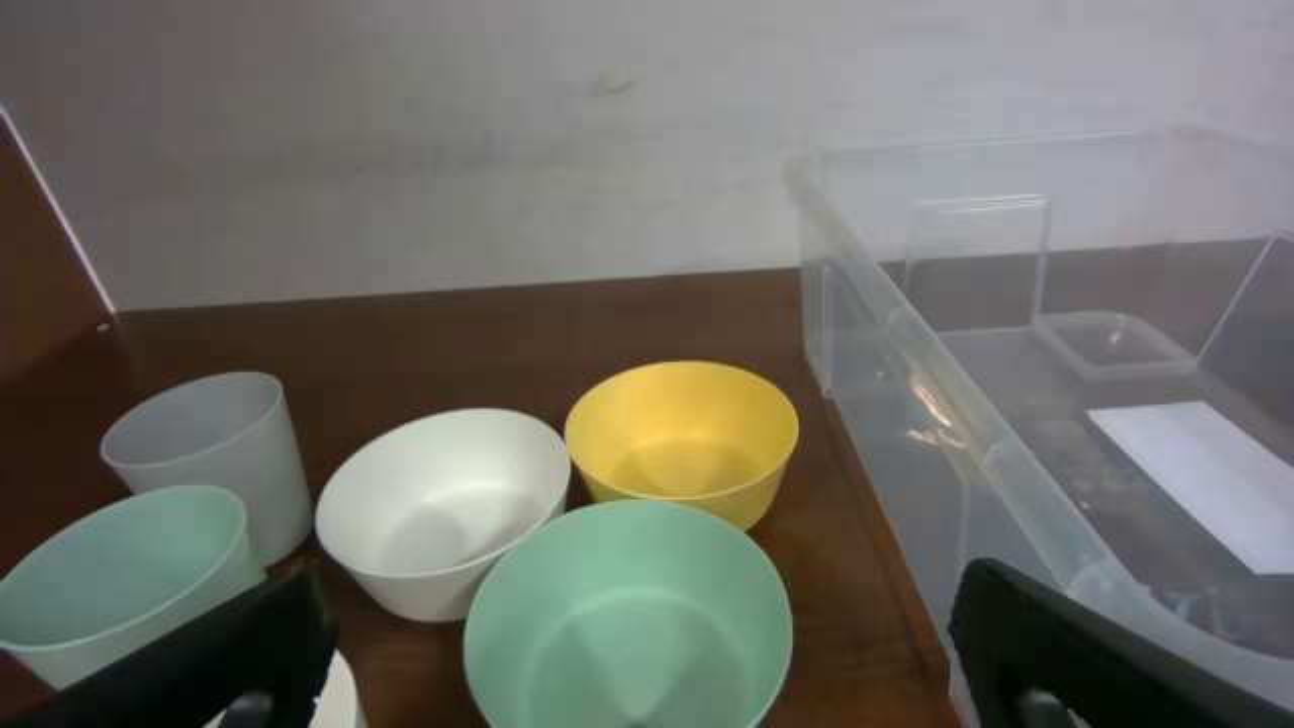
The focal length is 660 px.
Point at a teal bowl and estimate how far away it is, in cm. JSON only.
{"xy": [631, 615], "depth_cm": 28.9}
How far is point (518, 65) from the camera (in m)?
0.529
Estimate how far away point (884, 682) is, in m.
0.258
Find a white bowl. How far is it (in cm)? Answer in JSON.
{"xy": [451, 486], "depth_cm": 36.5}
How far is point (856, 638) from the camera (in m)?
0.277
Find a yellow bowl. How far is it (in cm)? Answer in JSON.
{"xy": [684, 427], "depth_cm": 39.8}
